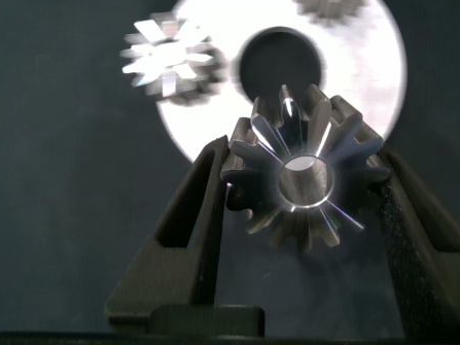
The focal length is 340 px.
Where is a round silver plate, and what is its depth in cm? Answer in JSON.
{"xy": [239, 4], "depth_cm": 19.1}
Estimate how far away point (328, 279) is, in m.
0.192
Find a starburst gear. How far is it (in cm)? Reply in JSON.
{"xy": [316, 192], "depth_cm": 10.1}
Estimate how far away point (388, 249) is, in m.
0.100
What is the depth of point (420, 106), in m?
0.195
